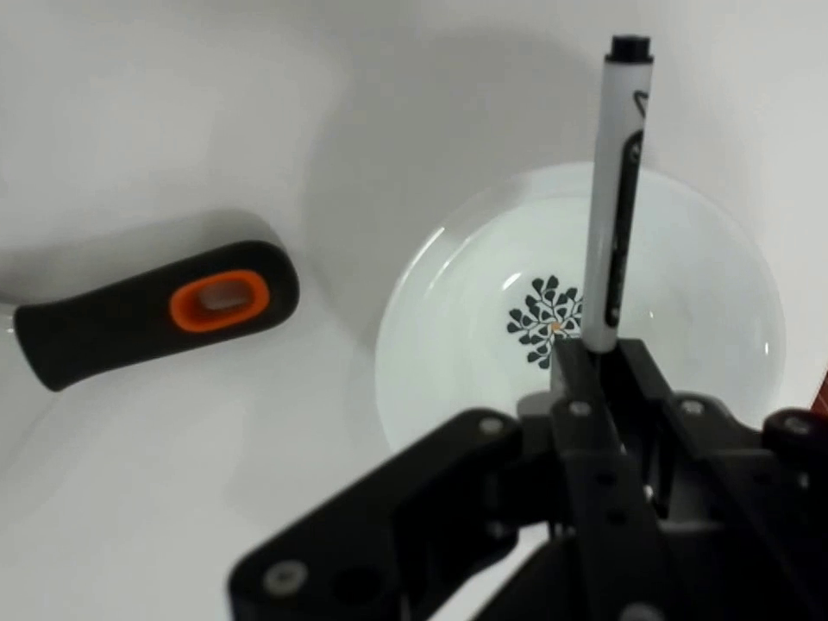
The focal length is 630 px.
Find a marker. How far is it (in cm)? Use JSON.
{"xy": [612, 216], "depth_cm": 14.8}
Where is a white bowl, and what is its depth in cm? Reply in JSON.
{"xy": [442, 345], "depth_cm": 26.6}
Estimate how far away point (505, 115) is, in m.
0.258
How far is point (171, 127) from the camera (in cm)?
24.9
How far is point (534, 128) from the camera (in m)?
0.261
